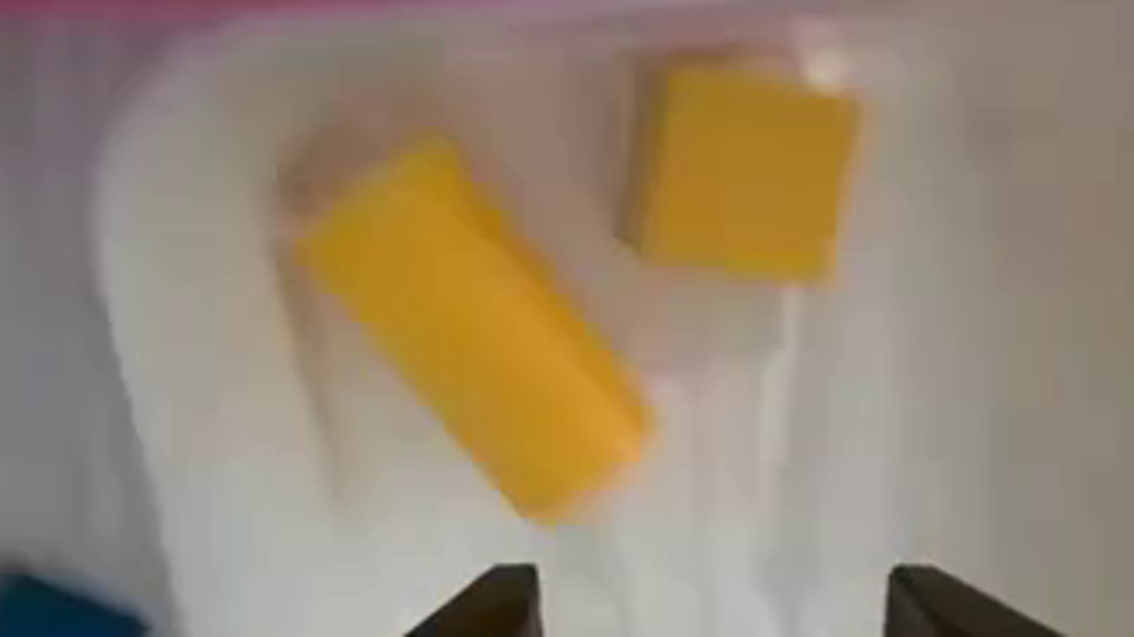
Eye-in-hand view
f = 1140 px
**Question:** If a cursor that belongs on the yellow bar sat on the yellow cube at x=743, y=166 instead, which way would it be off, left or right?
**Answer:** Right.

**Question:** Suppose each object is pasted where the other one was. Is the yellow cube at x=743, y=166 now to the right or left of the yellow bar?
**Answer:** Left.

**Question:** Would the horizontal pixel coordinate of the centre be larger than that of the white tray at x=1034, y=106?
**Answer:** No.

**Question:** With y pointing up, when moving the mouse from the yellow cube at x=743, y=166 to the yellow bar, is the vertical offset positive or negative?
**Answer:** Negative.

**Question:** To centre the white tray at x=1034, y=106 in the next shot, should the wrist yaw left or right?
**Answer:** Right.

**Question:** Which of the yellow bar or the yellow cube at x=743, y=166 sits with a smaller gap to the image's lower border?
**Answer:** The yellow bar.

